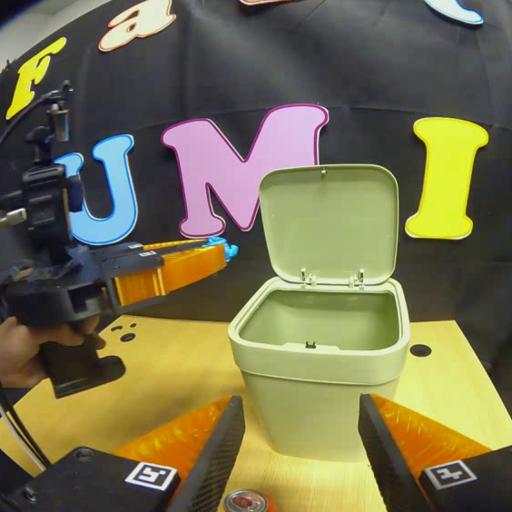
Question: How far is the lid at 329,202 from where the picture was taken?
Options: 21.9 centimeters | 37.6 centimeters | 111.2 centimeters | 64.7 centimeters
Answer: 37.6 centimeters

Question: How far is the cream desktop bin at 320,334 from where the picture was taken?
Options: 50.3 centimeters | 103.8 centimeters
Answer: 50.3 centimeters

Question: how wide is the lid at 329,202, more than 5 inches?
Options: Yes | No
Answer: Yes

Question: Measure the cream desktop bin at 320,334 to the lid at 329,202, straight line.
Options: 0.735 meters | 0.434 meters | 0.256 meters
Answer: 0.256 meters

